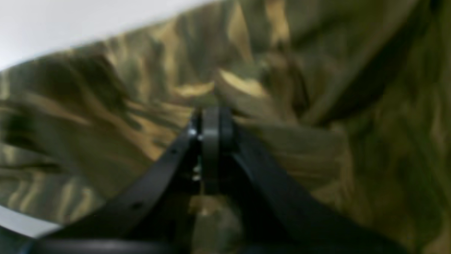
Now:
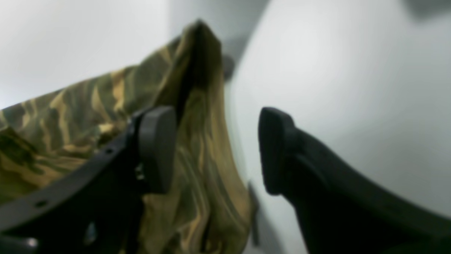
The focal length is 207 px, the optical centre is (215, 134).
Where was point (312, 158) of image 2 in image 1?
on the gripper
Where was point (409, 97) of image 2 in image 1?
out of view
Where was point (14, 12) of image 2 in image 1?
out of view
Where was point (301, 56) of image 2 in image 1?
out of view
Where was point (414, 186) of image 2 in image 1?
out of view
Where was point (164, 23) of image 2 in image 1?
out of view
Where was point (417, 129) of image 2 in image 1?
out of view
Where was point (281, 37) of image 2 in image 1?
out of view
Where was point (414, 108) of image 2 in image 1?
out of view
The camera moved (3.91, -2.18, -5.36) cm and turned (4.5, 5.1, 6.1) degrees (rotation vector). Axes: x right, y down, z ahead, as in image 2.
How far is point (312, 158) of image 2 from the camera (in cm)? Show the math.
Same point in image 1: it moves with the camera, so can't triangulate
Depth by eye ~ 7.2 cm
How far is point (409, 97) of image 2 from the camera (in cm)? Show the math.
Same point in image 1: out of view, so can't triangulate
Depth by eye ~ 15.1 cm
